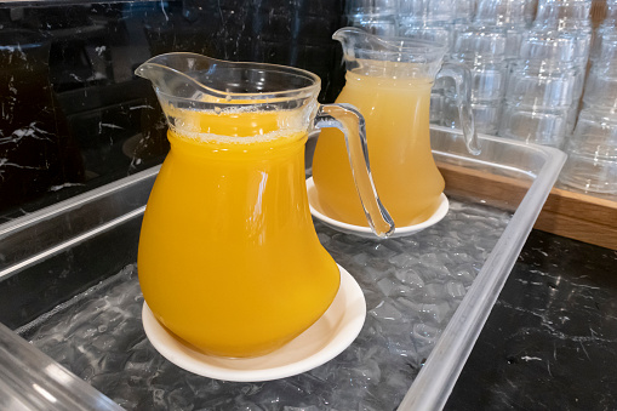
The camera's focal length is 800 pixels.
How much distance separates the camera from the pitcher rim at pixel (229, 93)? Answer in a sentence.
The depth is 516 mm.
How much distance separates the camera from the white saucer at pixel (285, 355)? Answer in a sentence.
The depth is 562 mm.
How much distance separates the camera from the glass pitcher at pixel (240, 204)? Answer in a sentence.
The depth is 529 mm.
